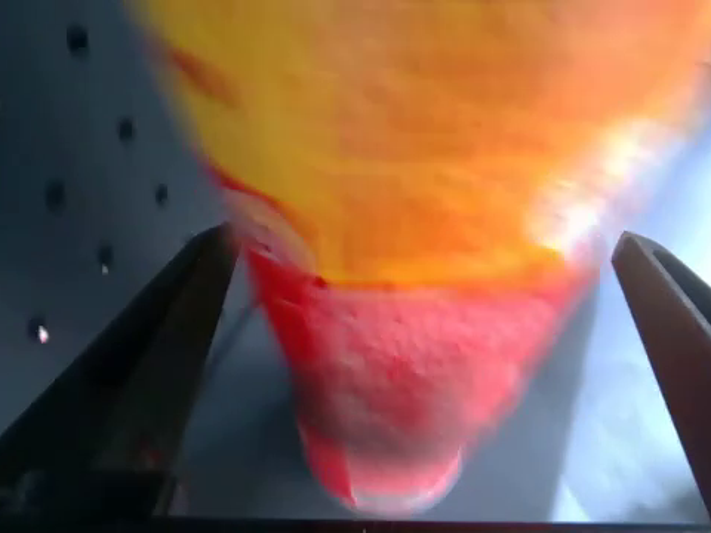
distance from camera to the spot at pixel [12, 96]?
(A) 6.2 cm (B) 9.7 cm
B
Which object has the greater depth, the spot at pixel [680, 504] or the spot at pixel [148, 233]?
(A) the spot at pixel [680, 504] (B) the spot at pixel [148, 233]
A
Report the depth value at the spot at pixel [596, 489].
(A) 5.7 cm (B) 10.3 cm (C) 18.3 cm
C
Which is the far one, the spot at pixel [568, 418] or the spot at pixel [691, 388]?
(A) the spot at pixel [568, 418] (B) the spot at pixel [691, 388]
A
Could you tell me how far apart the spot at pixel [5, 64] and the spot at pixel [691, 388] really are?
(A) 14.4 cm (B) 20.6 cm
A
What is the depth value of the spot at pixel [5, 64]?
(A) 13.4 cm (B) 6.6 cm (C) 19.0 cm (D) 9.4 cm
D
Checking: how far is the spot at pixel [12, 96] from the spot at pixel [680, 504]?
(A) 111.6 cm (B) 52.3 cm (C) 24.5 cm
C
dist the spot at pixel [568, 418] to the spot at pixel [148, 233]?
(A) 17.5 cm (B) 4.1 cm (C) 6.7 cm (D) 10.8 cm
A
